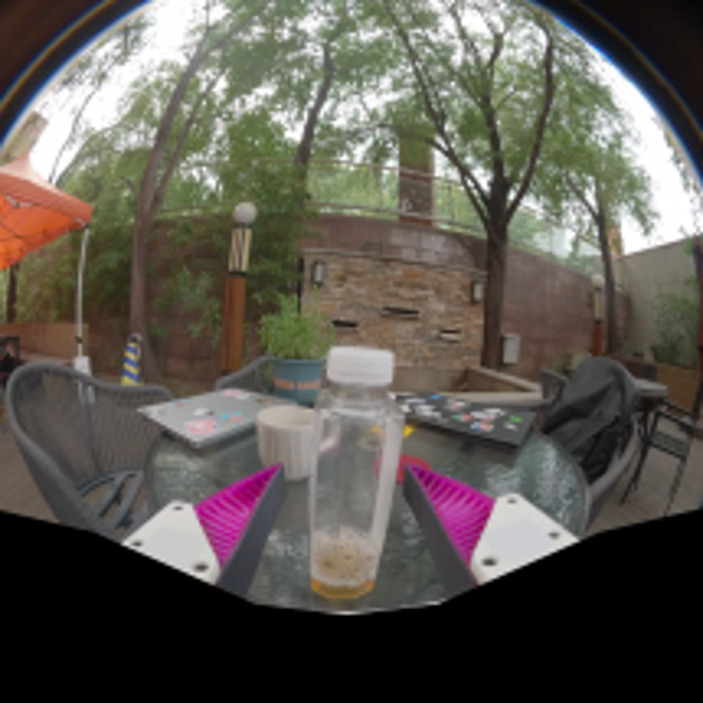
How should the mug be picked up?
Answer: Gently, keeping it upright.
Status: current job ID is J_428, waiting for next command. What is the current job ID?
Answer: The current job ID is J_428.
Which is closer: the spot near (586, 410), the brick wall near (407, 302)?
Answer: the spot near (586, 410)
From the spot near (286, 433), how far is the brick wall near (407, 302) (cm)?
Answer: 332.9 cm
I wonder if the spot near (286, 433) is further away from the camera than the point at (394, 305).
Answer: no
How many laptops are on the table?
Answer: There are two laptops on the table.
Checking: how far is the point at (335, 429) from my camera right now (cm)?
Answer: 14.7 cm
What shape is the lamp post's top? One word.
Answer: Round
